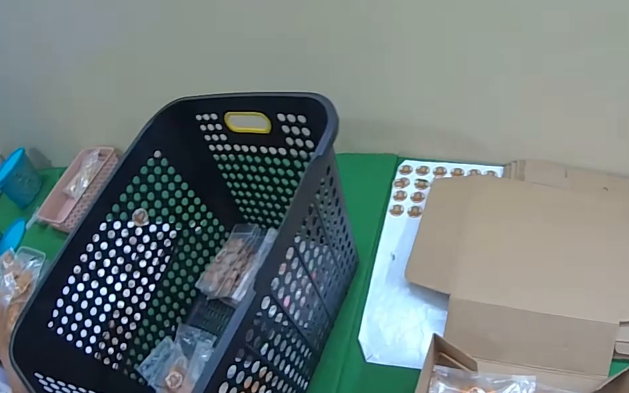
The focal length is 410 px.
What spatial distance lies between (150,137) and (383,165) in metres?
0.53

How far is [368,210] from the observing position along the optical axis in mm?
882

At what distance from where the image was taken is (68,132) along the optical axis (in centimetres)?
151.6

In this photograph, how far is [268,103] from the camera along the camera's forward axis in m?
0.64

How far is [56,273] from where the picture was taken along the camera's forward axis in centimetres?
61.4

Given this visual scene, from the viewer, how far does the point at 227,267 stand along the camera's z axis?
82.2 cm

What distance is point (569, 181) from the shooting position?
750 mm

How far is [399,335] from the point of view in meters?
0.68

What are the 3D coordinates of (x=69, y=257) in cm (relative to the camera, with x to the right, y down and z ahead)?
(-44.6, 8.8, 62.8)

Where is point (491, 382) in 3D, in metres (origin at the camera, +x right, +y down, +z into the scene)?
(0.269, 0.293, 0.549)

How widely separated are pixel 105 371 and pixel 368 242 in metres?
0.60

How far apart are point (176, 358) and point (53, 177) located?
1.29 metres

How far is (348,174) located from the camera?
97.7 centimetres

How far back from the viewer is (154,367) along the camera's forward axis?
2.420 ft

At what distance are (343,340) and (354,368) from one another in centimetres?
5.4

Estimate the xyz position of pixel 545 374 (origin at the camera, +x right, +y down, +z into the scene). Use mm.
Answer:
(363, 288, 536)
